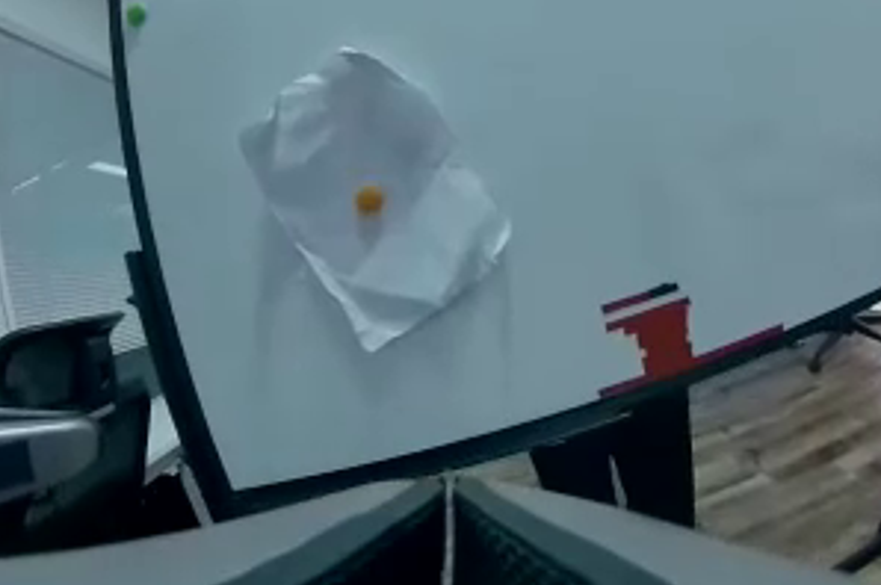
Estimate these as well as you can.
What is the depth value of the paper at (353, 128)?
That's 46.3 cm.
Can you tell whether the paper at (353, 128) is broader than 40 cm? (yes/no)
No
